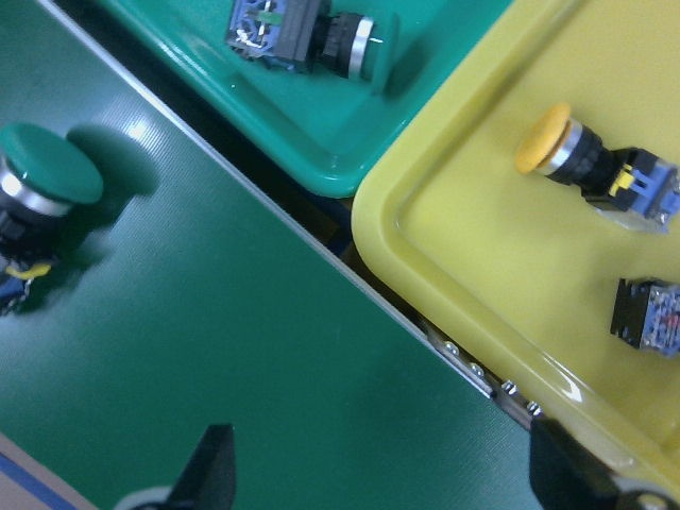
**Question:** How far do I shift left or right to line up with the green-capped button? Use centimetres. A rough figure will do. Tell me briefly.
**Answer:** Just about 12cm to the left.

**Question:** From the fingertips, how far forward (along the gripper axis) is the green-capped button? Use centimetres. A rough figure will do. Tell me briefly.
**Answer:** Looks like 3cm.

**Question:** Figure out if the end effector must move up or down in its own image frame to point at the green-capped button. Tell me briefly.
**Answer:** It's up.

